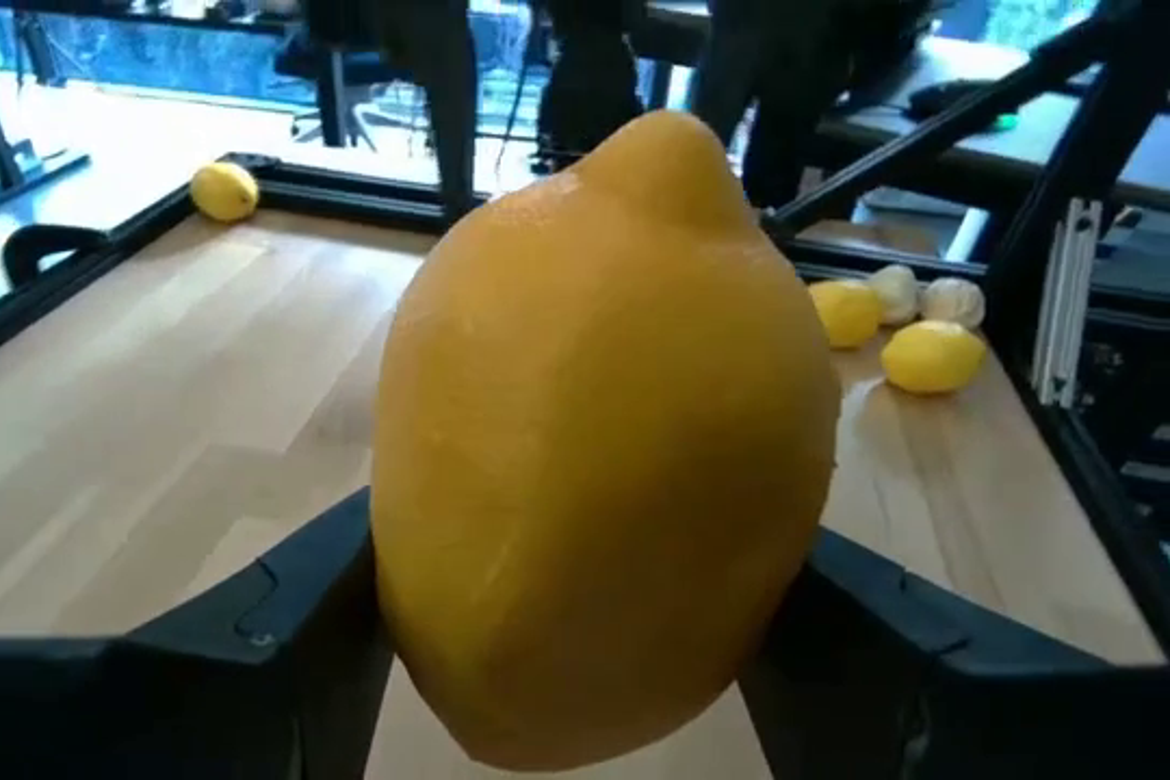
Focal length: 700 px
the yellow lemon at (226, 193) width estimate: 6.3 centimetres
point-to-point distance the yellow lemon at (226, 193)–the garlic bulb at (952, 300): 61.6 centimetres
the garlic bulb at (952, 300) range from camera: 52.9 centimetres
